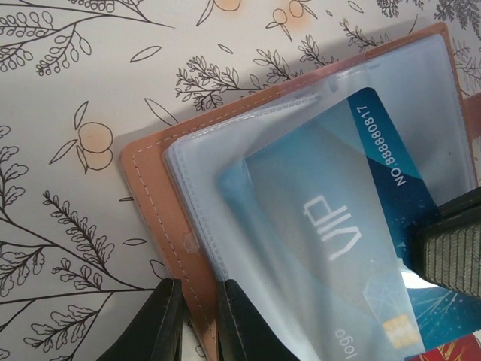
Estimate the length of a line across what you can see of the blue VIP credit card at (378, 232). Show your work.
True size ≈ 4.8 cm
Endpoints: (295, 278), (434, 202)
Apparent size = √((434 - 295)² + (278 - 202)²) = 158 px
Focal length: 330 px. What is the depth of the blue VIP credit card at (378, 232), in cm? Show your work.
Depth = focal length · true size / apparent size = 330 · 4.8 / 158 = 10.0 cm
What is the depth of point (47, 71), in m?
0.087
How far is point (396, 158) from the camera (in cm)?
9.6
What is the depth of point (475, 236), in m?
0.090
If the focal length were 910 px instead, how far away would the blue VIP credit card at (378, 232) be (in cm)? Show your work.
Depth = focal length · true size / apparent size = 910 · 4.8 / 158 = 27.6 cm
